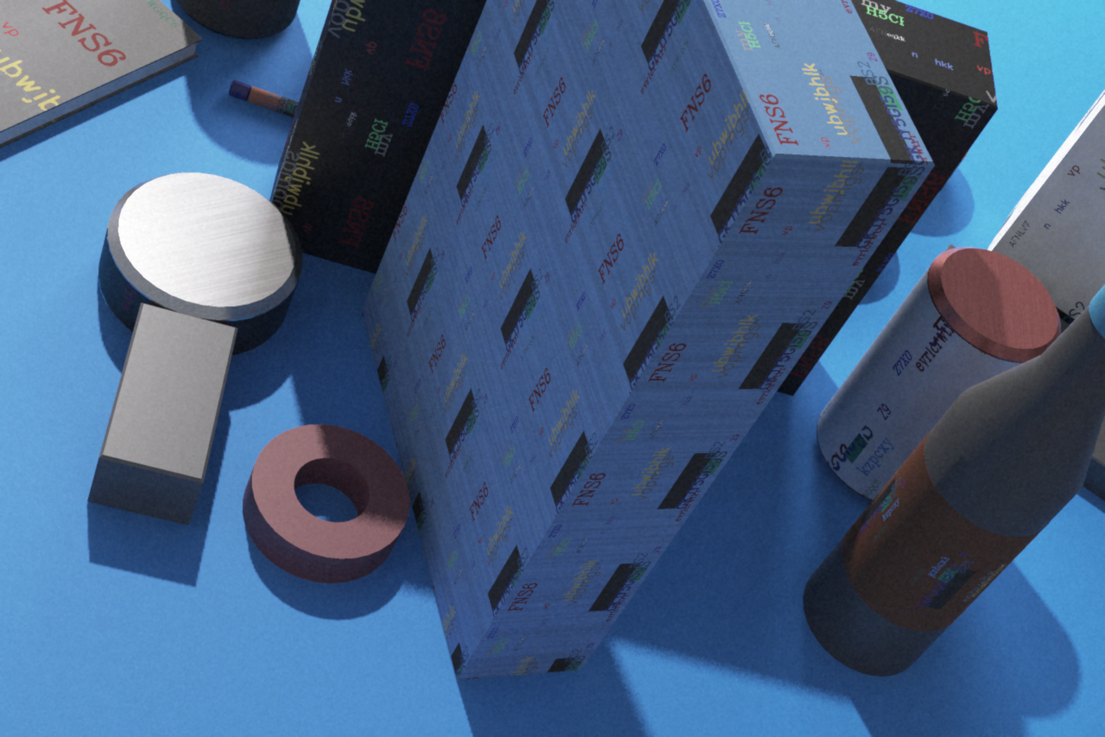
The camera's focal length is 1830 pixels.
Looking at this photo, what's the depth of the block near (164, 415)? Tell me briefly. 0.730 meters from the camera.
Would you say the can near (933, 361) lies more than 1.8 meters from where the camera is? No.
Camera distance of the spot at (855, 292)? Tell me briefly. Depth: 0.846 meters.
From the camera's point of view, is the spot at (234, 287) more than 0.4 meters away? Yes.
